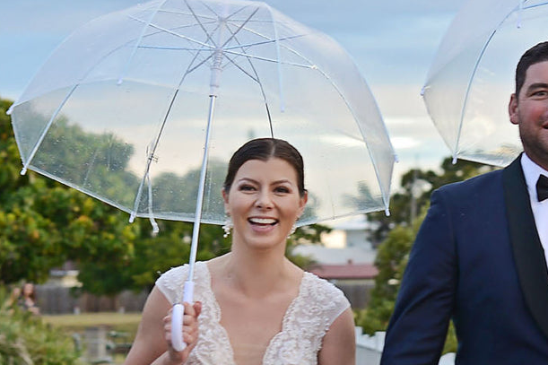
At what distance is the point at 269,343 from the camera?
15.5 ft

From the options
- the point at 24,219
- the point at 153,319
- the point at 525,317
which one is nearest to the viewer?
the point at 525,317

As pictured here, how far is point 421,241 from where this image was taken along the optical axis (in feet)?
13.5

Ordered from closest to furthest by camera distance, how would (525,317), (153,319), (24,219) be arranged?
1. (525,317)
2. (153,319)
3. (24,219)

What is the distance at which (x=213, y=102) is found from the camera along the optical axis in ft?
16.6

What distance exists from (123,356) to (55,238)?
5.86 meters

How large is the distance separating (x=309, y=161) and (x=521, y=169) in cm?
126

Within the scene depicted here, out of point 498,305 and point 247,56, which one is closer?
point 498,305

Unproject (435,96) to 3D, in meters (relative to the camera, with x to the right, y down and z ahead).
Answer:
(0.57, -0.30, 4.95)

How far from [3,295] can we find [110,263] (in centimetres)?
336

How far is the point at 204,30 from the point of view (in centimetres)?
514

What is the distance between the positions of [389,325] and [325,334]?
72 centimetres

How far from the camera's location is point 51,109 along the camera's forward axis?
214 inches

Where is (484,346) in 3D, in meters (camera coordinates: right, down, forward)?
(0.59, 0.46, 3.97)

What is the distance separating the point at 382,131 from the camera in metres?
5.55

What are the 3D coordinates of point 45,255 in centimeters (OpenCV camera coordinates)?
(-381, 121, 2315)

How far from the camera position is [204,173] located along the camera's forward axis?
4812 mm

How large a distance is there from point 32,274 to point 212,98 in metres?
19.2

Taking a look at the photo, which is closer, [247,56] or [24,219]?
[247,56]

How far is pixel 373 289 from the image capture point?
19.1 m

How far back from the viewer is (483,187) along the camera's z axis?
416 cm

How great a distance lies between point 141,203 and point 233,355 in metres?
1.01

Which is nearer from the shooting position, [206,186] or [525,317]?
[525,317]
